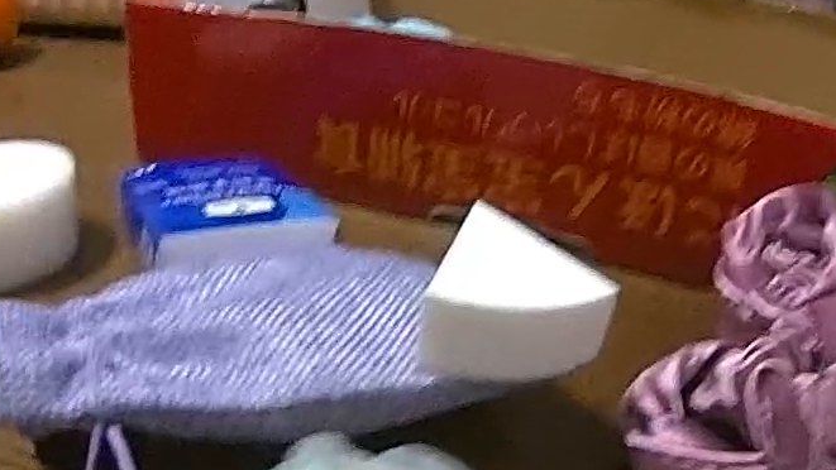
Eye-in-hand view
In reality, the white wedge sponge at 515,308 is 3.9 cm wide.
Of the red cardboard box and the white wedge sponge at 515,308, the lower depth value goes to the white wedge sponge.
